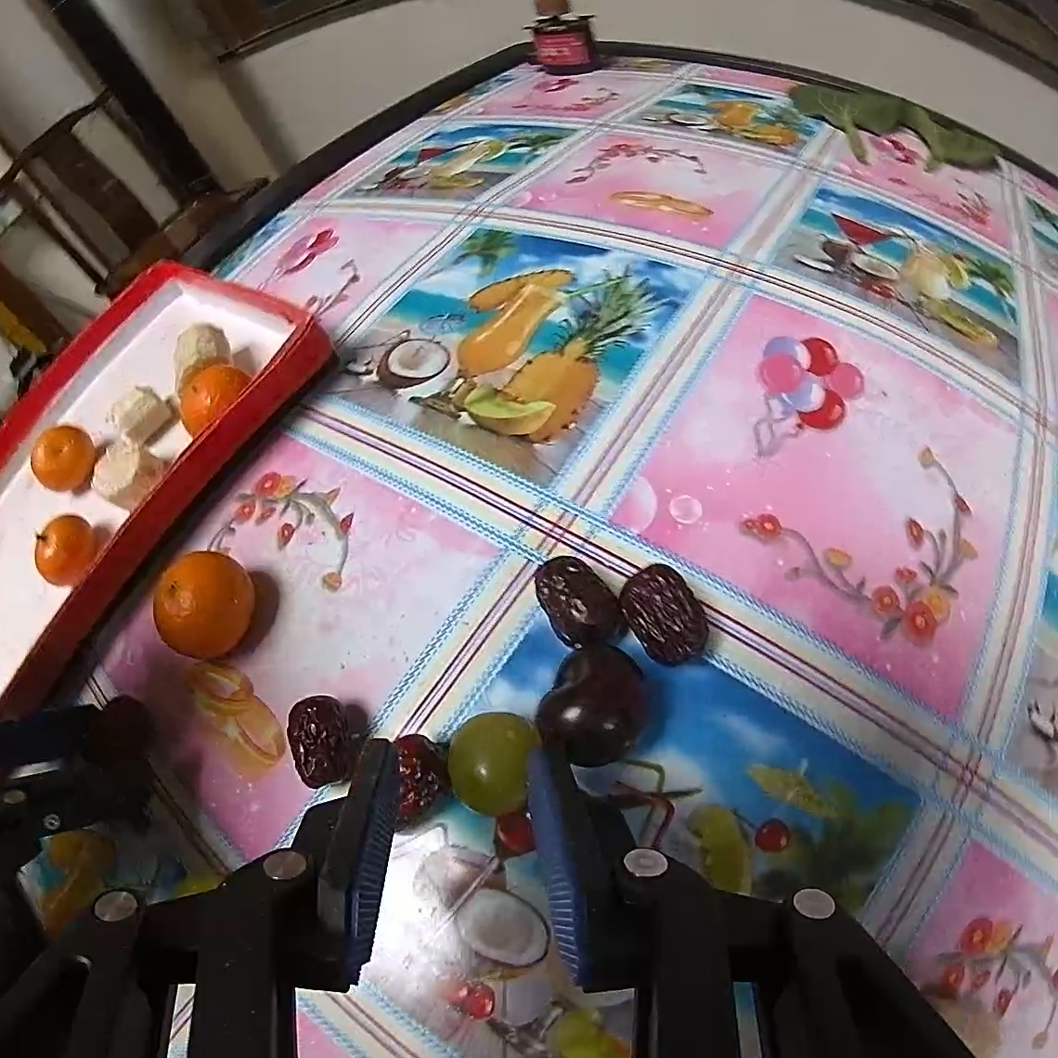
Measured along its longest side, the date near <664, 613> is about 26 millimeters.
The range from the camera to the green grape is 132 millimeters.
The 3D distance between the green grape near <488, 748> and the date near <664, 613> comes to 55 millimeters.
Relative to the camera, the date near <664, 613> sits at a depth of 137 millimeters.
